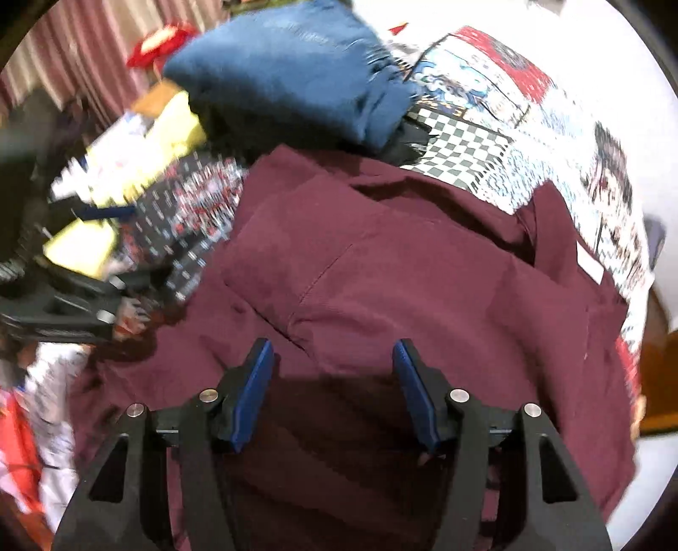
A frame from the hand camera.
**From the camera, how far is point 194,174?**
10.0 inches

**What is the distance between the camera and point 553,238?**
5.6 inches

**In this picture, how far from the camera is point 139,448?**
1.9 inches

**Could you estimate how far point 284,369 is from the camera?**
5.0 inches

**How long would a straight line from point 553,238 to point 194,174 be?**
14.0 inches

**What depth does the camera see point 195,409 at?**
2.6 inches

